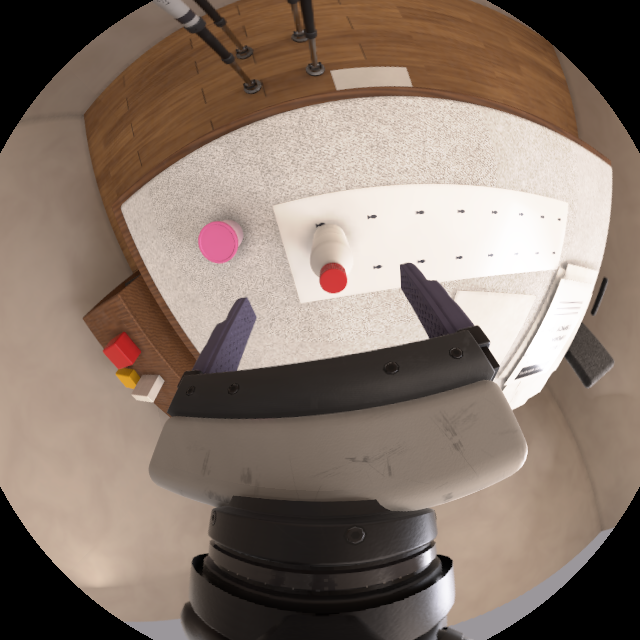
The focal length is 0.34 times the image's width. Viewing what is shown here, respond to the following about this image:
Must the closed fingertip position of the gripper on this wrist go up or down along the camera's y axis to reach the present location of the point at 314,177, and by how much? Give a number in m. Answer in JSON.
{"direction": "up", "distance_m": 0.276}

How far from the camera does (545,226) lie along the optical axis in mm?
369

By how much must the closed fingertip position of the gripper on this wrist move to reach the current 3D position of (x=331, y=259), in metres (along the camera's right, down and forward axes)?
(0.014, -0.068, 0.158)

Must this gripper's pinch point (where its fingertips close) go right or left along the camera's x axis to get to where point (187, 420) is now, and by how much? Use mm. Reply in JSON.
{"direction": "left", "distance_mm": 46}

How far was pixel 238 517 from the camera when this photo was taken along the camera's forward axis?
1.09 inches

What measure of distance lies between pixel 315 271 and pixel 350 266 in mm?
57

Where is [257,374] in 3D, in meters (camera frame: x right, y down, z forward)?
(-0.021, 0.018, 0.069)

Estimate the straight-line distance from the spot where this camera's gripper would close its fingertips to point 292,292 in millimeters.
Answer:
412

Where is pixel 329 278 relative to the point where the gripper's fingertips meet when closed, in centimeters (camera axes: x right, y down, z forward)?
(1.0, -3.5, 13.4)

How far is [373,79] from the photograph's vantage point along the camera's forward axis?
1.950 feet

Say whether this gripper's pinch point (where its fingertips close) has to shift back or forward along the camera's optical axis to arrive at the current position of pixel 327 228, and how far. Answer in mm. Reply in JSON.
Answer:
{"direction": "forward", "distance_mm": 250}

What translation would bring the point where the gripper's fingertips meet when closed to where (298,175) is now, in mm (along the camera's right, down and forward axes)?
(-47, -280, 230)

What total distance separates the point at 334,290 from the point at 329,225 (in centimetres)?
20.1

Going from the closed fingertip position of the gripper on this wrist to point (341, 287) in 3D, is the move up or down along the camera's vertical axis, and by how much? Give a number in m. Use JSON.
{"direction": "up", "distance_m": 0.024}

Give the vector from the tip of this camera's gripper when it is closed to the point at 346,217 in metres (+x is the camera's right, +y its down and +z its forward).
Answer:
(0.055, -0.203, 0.283)

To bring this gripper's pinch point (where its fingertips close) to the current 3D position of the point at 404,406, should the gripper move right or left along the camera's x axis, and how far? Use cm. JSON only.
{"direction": "right", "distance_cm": 1.8}

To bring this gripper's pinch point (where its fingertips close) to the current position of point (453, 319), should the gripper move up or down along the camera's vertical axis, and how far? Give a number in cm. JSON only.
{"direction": "down", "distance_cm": 2.0}

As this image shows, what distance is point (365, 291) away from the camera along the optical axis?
0.55 metres

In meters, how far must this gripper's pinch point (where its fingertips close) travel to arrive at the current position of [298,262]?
0.37

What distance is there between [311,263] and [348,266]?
2.35 inches
